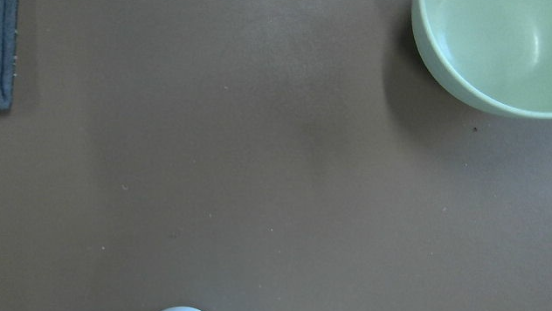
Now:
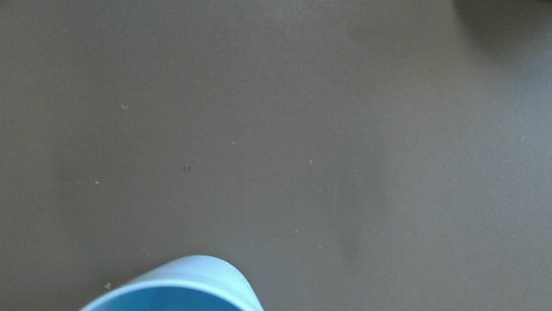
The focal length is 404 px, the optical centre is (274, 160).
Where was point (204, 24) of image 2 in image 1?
[188, 122]
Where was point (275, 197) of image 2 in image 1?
[243, 258]
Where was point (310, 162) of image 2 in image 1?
[271, 229]
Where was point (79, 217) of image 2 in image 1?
[88, 275]
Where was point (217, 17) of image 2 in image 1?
[198, 116]
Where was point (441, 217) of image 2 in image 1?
[378, 273]
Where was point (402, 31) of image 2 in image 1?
[344, 124]
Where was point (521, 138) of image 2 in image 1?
[443, 208]
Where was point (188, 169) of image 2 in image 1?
[174, 236]
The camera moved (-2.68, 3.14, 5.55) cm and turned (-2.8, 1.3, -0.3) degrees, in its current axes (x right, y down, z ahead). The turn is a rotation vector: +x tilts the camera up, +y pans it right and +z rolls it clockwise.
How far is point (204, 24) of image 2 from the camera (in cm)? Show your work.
Same point in image 1: (188, 122)
Lens distortion: small
Without the rotation = (188, 122) rotated by (2.8, -1.3, 0.3) degrees = (178, 101)
Disparity in y = 101 − 24 = 77 px
Pixels from centre = 101 − 160 = -59 px
Depth = (focal length × move down − pixels from centre × move ahead) ÷ disparity = (404 × 3.14 − (-59) × 5.55) ÷ 77 = (1268.56 − (-327.45)) ÷ 77 = 1596.01 ÷ 77 = 20.7 cm
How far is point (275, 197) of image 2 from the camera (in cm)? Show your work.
Same point in image 1: (243, 258)
Lens distortion: small
Without the rotation = (243, 258) rotated by (2.8, -1.3, 0.3) degrees = (234, 237)
Disparity in x = 234 − 275 = -41 px
Pixels from centre = 234 − 274 = -40 px
Depth = (focal length × move right − pixels from centre × move ahead) ÷ disparity = (404 × (-2.68) − (-40) × 5.55) ÷ (-41) = (-1082.72 − (-222)) ÷ (-41) = -860.72 ÷ (-41) = 21.0 cm
